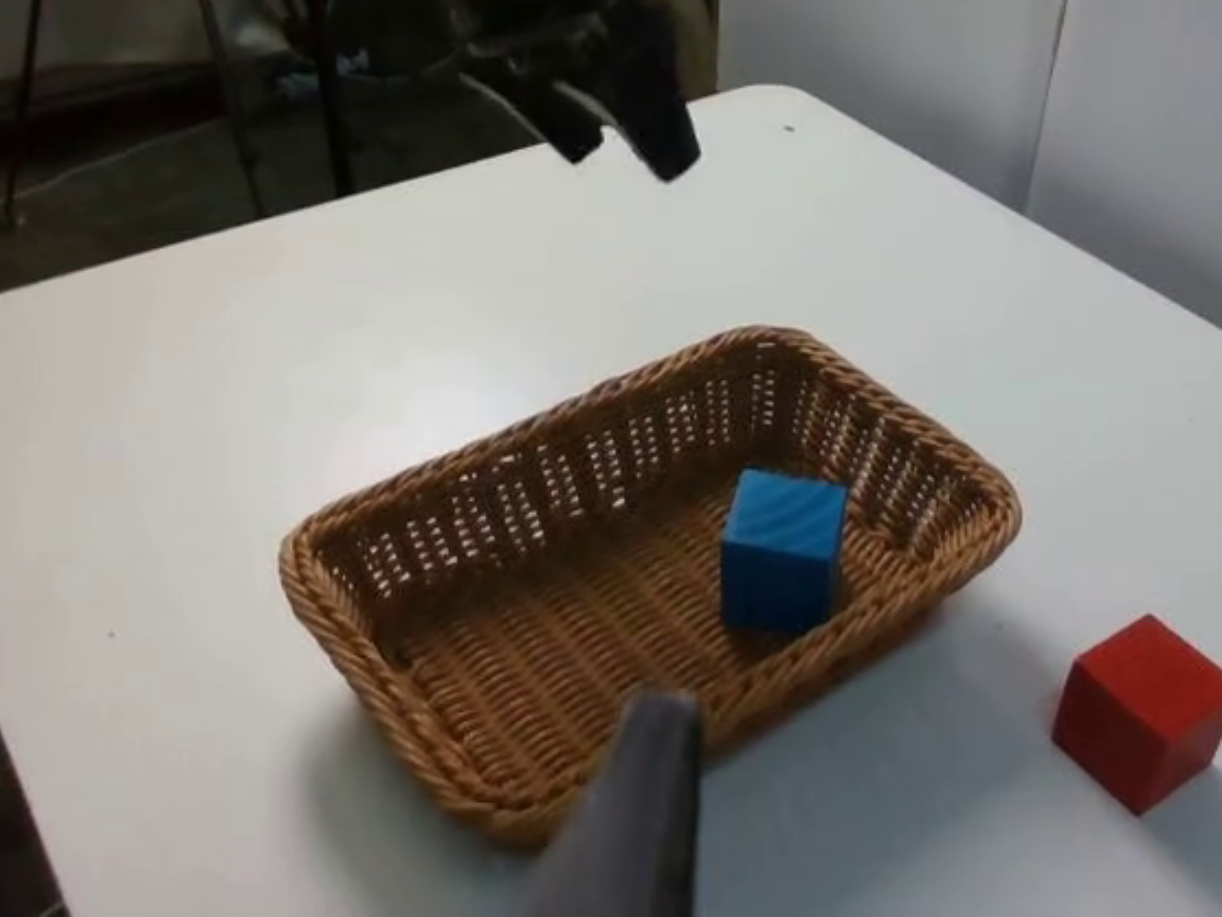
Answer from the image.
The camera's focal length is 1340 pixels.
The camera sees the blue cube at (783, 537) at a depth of 58.4 cm.
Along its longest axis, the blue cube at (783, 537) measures 7.1 cm.
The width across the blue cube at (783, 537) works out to 5.1 cm.
